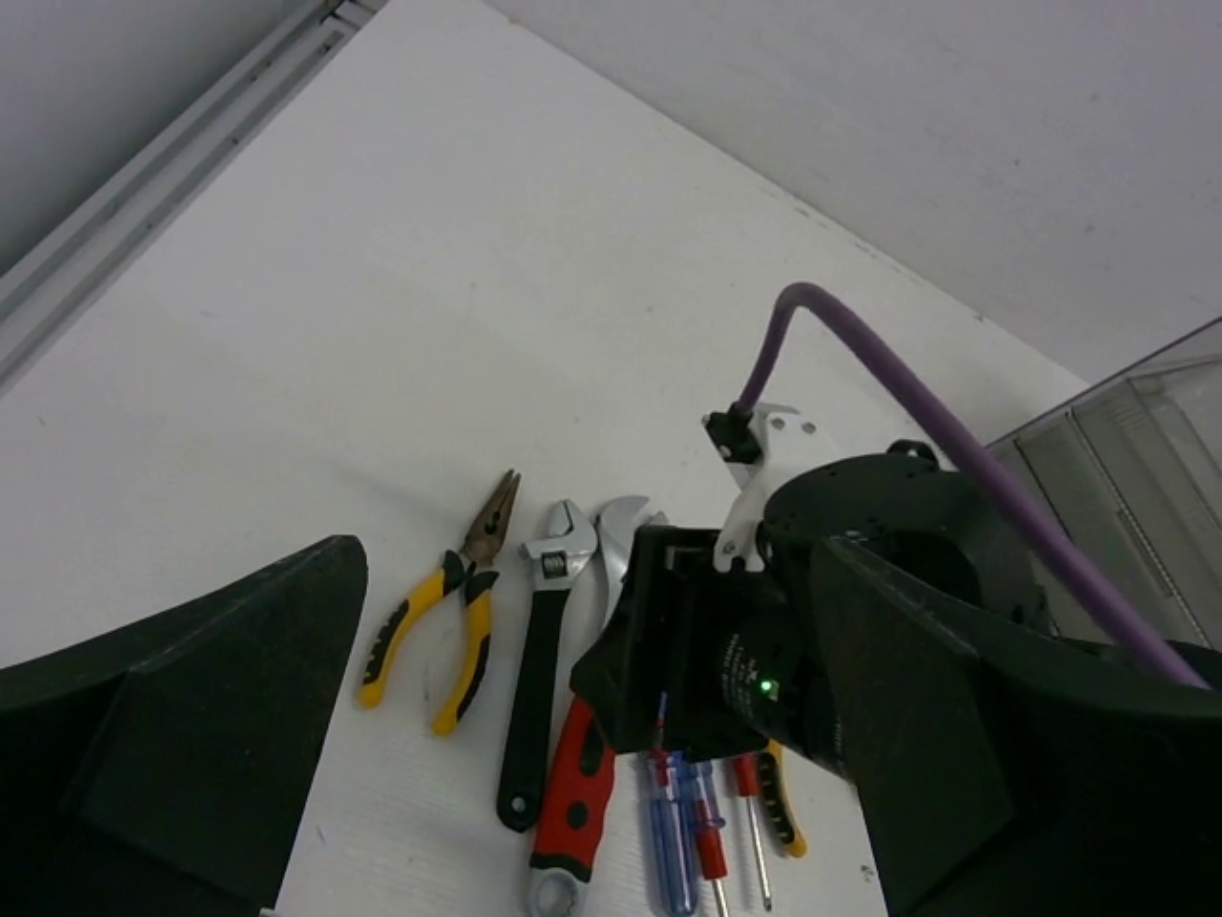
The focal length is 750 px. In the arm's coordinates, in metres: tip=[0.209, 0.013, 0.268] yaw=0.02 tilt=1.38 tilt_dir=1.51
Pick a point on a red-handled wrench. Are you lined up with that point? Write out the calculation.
Red-handled wrench: pixel (566, 835)
Where the gripper would land, going straight down: (392, 737)
Error right in the picture ~ 0.091 m
Error up in the picture ~ -0.045 m
Picture right, in the arm's axes = (cos(yaw), sin(yaw)) = (cos(0.02), sin(0.02)) = (1.000, 0.020)
Picture up, in the arm's axes = (-sin(yaw), cos(yaw)) = (-0.020, 1.000)
Move = error right * picture right + error up * picture up = 0.091 * (1.000, 0.020) + (-0.045) * (-0.020, 1.000) = (0.092, -0.043) m
Target = tip + move = (0.209, 0.013) + (0.092, -0.043) = (0.301, -0.030) m
Distance to move = sqrt(0.092**2 + (-0.043)**2) = 0.102 m
Lined up (within 0.02 m)? 0.102 >= 0.02, so no
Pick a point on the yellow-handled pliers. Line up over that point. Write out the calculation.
Yellow-handled pliers: pixel (464, 564)
Where the gripper would land, going straight down: (392, 737)
Error right in the picture ~ 0.027 m
Error up in the picture ~ 0.094 m
Picture right, in the arm's axes = (cos(yaw), sin(yaw)) = (cos(0.02), sin(0.02)) = (1.000, 0.020)
Picture up, in the arm's axes = (-sin(yaw), cos(yaw)) = (-0.020, 1.000)
Move = error right * picture right + error up * picture up = 0.027 * (1.000, 0.020) + 0.094 * (-0.020, 1.000) = (0.025, 0.095) m
Target = tip + move = (0.209, 0.013) + (0.025, 0.095) = (0.234, 0.108) m
Distance to move = sqrt(0.025**2 + 0.095**2) = 0.098 m
Lined up already (within 0.02 m)? 0.098 >= 0.02, so no
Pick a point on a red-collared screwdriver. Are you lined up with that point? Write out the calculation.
Red-collared screwdriver: pixel (753, 791)
Where the gripper would land, going straight down: (392, 737)
Error right in the picture ~ 0.208 m
Error up in the picture ~ -0.021 m
Picture right, in the arm's axes = (cos(yaw), sin(yaw)) = (cos(0.02), sin(0.02)) = (1.000, 0.020)
Picture up, in the arm's axes = (-sin(yaw), cos(yaw)) = (-0.020, 1.000)
Move = error right * picture right + error up * picture up = 0.208 * (1.000, 0.020) + (-0.021) * (-0.020, 1.000) = (0.208, -0.017) m
Target = tip + move = (0.209, 0.013) + (0.208, -0.017) = (0.417, -0.004) m
Distance to move = sqrt(0.208**2 + (-0.017)**2) = 0.209 m
Lined up (within 0.02 m)? 0.209 >= 0.02, so no
